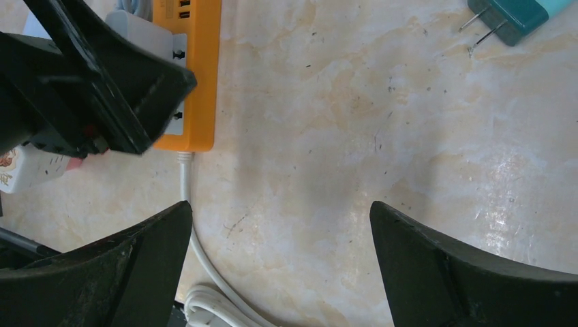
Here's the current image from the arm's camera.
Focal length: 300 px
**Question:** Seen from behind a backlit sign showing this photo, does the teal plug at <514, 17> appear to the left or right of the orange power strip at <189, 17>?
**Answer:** left

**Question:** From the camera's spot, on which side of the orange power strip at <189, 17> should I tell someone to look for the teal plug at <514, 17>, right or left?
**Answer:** right

